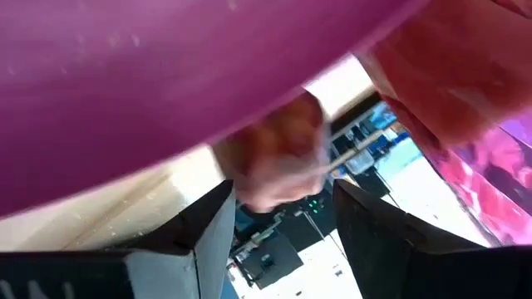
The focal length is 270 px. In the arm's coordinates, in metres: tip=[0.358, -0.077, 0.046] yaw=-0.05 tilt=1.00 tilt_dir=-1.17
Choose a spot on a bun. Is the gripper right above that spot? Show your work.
Bun: pixel (274, 158)
Going straight down, the gripper lands at: (274, 170)
Gap right in the image: about 0.002 m
Gap up in the image: about 0.003 m
Image right, in the arm's axes = (cos(yaw), sin(yaw)) = (cos(-0.05), sin(-0.05)) = (0.999, -0.050)
Image up, in the arm's axes = (-sin(yaw), cos(yaw)) = (0.050, 0.999)
Move = gap right * image right + gap up * image up = 0.002 * (0.999, -0.050) + 0.003 * (0.050, 0.999) = (0.002, 0.003) m
Goal = tip + move = (0.358, -0.077) + (0.002, 0.003) = (0.360, -0.074) m
Length of the move = sqrt(0.002^2 + 0.003^2) = 0.004 m
Lined up (within 0.02 m)? 0.004 < 0.02, so yes
